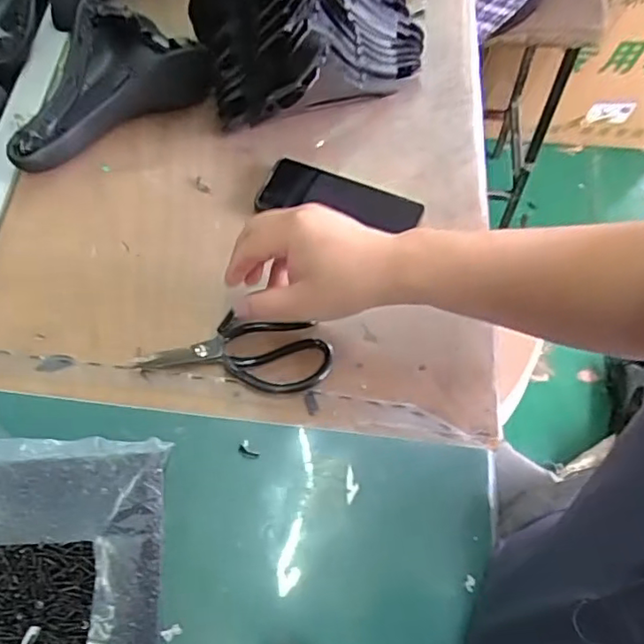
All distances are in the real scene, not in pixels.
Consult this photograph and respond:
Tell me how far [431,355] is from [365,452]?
0.12 metres

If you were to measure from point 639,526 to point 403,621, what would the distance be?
0.709 ft

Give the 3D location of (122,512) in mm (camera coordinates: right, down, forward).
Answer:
(-152, 145, 395)

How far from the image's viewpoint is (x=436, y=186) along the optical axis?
0.68 metres

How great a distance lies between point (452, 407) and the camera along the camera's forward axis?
53.2 cm

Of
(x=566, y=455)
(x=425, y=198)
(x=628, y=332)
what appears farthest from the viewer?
(x=566, y=455)

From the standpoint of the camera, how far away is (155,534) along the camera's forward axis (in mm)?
404

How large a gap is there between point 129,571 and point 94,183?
16.89 inches

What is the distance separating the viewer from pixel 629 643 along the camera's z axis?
0.22m

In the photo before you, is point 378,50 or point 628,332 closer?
point 628,332

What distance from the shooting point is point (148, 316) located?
54.4 centimetres

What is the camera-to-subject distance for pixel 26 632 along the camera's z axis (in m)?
0.33

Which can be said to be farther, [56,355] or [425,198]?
[425,198]

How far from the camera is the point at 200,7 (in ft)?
2.35

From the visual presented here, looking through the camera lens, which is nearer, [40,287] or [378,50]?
[40,287]

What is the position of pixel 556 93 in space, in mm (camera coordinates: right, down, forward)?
(444, -429, 1376)

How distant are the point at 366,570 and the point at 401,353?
0.679 ft

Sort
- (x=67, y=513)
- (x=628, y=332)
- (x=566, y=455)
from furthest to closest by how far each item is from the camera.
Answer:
(x=566, y=455) → (x=628, y=332) → (x=67, y=513)

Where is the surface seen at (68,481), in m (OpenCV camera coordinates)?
(-0.199, 0.125, 0.403)

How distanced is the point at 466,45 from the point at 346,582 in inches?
26.86

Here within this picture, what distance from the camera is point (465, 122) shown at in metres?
0.74

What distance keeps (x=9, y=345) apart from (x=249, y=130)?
1.198ft

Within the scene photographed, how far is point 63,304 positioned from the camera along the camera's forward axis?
1.743ft
